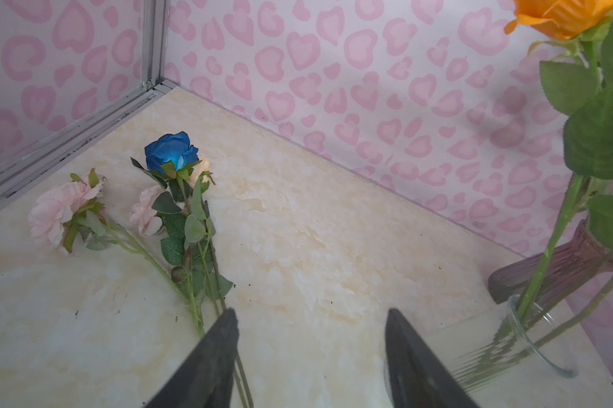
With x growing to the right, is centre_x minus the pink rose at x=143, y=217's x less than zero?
no

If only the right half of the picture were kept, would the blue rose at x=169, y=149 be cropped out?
yes

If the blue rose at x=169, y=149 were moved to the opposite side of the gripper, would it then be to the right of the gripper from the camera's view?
yes

